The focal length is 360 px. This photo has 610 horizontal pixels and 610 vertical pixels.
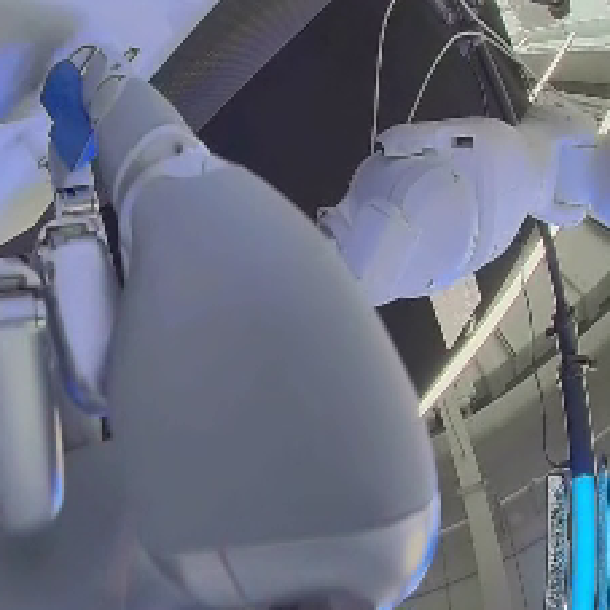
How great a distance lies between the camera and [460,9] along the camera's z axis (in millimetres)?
579

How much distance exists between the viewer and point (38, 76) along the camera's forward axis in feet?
0.300

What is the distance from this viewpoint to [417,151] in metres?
0.288

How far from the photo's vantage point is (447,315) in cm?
124.3

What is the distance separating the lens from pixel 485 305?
4.358 ft

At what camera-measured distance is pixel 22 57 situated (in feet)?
0.250

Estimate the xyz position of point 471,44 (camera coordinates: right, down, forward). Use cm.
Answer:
(33.3, -34.7, 58.5)

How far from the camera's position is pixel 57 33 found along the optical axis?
0.271 feet

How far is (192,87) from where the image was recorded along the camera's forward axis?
322 millimetres

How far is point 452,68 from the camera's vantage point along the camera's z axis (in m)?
0.629

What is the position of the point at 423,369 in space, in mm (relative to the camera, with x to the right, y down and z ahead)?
(405, 178, 1255)
